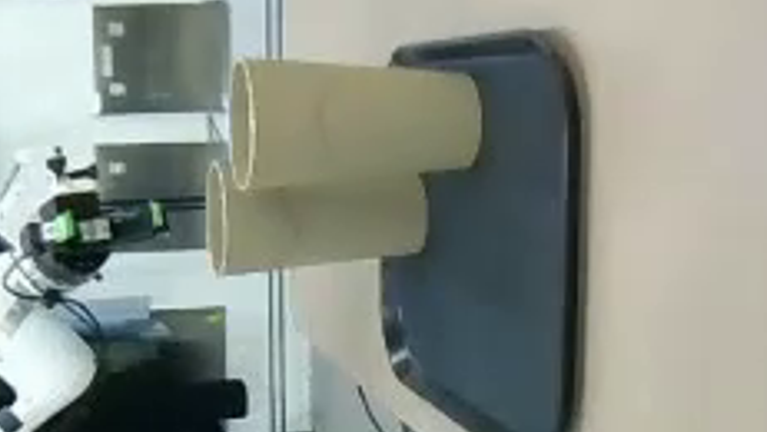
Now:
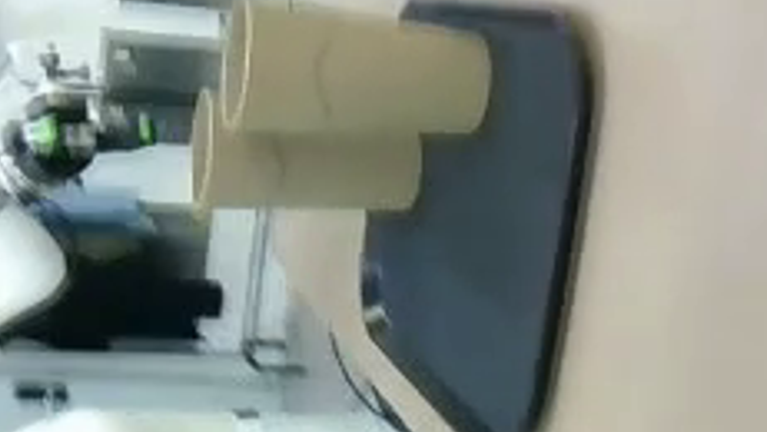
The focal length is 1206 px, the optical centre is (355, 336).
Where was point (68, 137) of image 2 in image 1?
[84, 233]
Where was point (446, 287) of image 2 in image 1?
[467, 317]
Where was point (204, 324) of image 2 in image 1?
[231, 424]
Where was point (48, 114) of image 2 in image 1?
[63, 213]
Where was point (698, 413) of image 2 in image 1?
[721, 380]
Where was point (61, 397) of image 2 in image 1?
out of view
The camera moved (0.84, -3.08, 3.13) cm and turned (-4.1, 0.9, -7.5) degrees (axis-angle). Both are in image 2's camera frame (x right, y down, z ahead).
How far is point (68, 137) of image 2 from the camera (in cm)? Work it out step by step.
Same point in image 1: (84, 233)
Lens distortion: too large to triangulate
Depth ~ 113.7 cm
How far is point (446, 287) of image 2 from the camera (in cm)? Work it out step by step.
Same point in image 1: (467, 317)
Lens distortion: small
Corrected for the turn = (467, 317) rotated by (4.1, -0.9, 7.5) degrees = (455, 244)
Shift in y = 244 - 287 = -43 px
Pixels from centre = 244 - 336 = -92 px
Depth = (focal length * move down - pixels from centre * move ahead) / shift = (1206 * (-3.08) - (-92) * 3.13) / (-43) = (-3714.48 - (-287.96)) / (-43) = -3426.52 / (-43) = 79.7 cm
